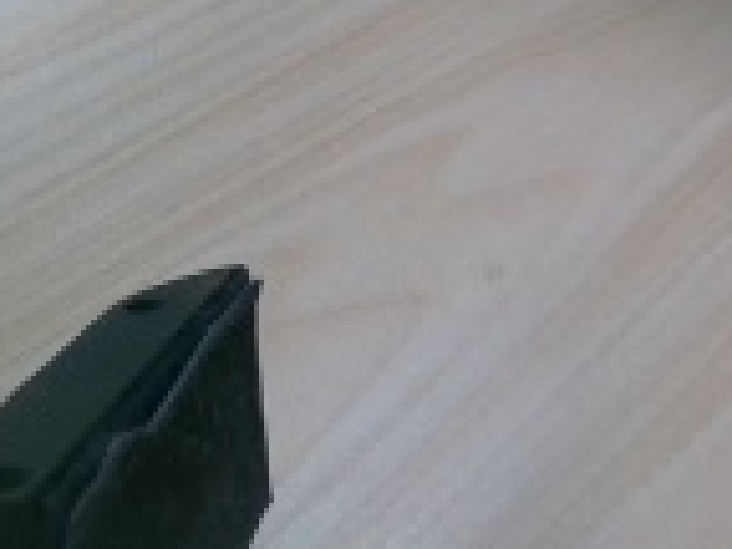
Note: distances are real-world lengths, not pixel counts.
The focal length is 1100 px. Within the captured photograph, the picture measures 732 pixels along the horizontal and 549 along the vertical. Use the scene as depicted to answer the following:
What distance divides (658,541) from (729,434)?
2.3 centimetres

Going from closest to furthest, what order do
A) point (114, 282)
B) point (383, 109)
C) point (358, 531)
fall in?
point (358, 531) → point (114, 282) → point (383, 109)

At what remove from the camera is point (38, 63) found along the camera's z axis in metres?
0.21

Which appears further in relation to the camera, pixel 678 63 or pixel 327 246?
pixel 678 63

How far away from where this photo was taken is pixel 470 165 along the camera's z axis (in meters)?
0.20

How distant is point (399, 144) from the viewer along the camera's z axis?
0.673 feet

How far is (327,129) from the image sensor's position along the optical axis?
0.21 meters

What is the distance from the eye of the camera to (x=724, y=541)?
0.17 meters

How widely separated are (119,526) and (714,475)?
0.12m

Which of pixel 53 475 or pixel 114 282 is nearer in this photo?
pixel 53 475

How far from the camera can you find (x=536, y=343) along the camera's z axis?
0.603 ft

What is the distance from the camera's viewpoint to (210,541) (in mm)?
89

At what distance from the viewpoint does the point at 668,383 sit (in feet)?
0.59

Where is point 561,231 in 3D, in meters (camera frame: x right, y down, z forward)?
(0.036, -0.008, 0.196)

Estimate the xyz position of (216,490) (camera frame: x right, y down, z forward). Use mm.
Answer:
(-11, 17, 89)

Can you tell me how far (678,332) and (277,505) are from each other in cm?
7.3

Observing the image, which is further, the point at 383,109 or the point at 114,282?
the point at 383,109

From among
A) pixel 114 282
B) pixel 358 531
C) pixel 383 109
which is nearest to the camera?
pixel 358 531

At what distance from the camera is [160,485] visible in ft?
0.26

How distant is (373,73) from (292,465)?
8.1 cm

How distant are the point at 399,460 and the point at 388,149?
0.06 m

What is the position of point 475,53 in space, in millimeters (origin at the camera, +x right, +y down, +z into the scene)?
(22, -44, 219)
